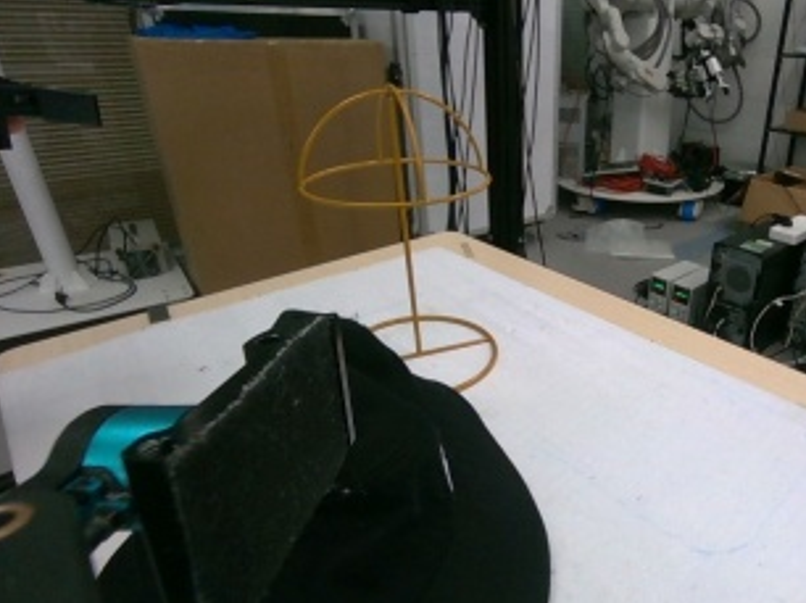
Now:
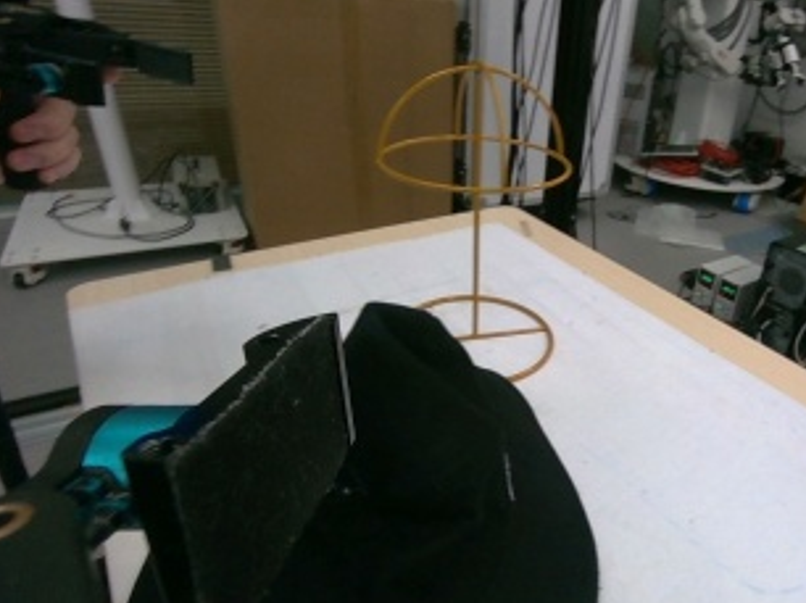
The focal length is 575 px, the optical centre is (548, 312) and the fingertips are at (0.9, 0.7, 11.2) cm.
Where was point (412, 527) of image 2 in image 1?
[349, 523]
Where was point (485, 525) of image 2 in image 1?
[425, 516]
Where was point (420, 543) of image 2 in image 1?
[358, 537]
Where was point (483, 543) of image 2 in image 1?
[424, 533]
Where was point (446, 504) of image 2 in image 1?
[379, 494]
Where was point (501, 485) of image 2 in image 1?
[439, 478]
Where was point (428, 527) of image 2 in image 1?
[364, 521]
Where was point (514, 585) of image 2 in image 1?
[467, 578]
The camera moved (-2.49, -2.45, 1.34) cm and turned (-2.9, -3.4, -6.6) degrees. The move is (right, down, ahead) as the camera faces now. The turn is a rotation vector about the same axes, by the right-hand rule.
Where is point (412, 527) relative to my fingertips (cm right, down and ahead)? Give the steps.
Same point in image 1: (349, 523)
Lens distortion: small
Corrected for the turn = (349, 523) rotated by (2.9, 3.4, 6.6) degrees = (369, 466)
Shift in y = 466 - 527 = -61 px
Pixels from centre = 466 - 312 = 154 px
Depth = (focal length * move down - pixels from centre * move ahead) / shift = (575 * (-2.45) - 154 * 1.34) / (-61) = (-1408.75 - 206.36) / (-61) = -1615.11 / (-61) = 26.5 cm
Right of the camera ~ -6.3 cm
Down from the camera ~ 10.1 cm
Offset = (right, down, depth) - fingertips = (-6.3, 10.1, 26.5) - (0.9, 0.7, 11.2) = (-7.2, 9.4, 15.3) cm
Between the fingers? no
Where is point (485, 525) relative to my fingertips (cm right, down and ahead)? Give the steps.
Same point in image 1: (425, 516)
Lens distortion: small
Corrected for the turn = (425, 516) rotated by (2.9, 3.4, 6.6) degrees = (442, 469)
Shift in y = 469 - 525 = -56 px
Pixels from centre = 469 - 312 = 157 px
Depth = (focal length * move down - pixels from centre * move ahead) / shift = (575 * (-2.45) - 157 * 1.34) / (-56) = (-1408.75 - 210.38) / (-56) = -1619.13 / (-56) = 28.9 cm
Right of the camera = (x - centre x) * depth / focal length = (485 - 548) * 28.9 / 575 = -3.2 cm
Down from the camera = (y - centre y) * depth / focal length = (525 - 312) * 28.9 / 575 = 10.7 cm
Offset = (right, down, depth) - fingertips = (-3.2, 10.7, 28.9) - (0.9, 0.7, 11.2) = (-4.1, 10.0, 17.7) cm
Between the fingers? no
